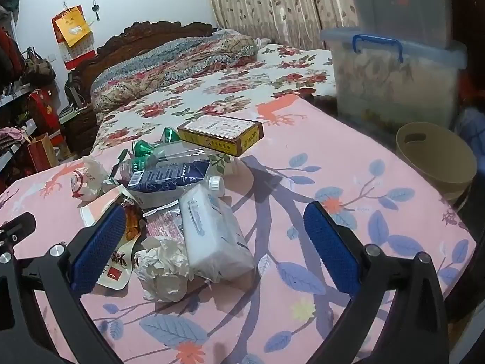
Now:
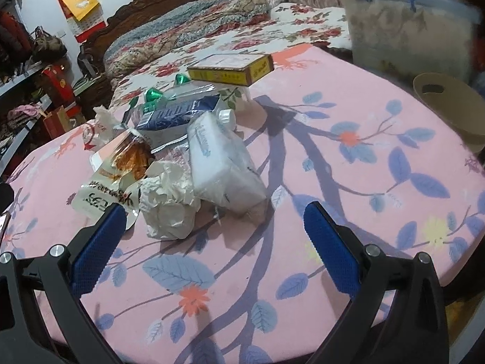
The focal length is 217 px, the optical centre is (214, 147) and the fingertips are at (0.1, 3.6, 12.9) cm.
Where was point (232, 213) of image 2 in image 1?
[222, 280]
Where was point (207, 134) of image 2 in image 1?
[200, 211]
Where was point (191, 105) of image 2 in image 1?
[182, 169]
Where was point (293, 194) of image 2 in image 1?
[278, 262]
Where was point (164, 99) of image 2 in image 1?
[154, 157]
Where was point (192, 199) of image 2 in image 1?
[187, 271]
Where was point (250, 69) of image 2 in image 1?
[241, 140]
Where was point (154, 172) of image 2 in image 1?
[150, 244]
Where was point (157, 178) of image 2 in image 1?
[154, 252]
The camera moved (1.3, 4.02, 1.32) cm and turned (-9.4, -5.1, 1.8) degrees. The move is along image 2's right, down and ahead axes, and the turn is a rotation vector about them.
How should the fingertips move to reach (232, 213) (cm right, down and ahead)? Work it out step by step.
Same point in image 1: (222, 280)
Lens distortion: too large to triangulate
Depth by eye ~ 20.3 cm
Right of the camera ~ 1.7 cm
Down from the camera ~ 6.4 cm
From the fingertips = (right, down, depth) - fingertips = (1.7, 6.4, 20.3) - (0.1, 3.6, 12.9) = (1.6, 2.8, 7.4) cm
Between the fingers? no
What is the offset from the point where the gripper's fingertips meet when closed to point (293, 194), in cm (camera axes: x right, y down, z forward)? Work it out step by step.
Same point in image 1: (278, 262)
Lens distortion: too large to triangulate
Depth by eye ~ 19.7 cm
Right of the camera ~ 7.6 cm
Down from the camera ~ 4.6 cm
From the fingertips = (right, down, depth) - fingertips = (7.6, 4.6, 19.7) - (0.1, 3.6, 12.9) = (7.5, 1.0, 6.8) cm
Between the fingers? no
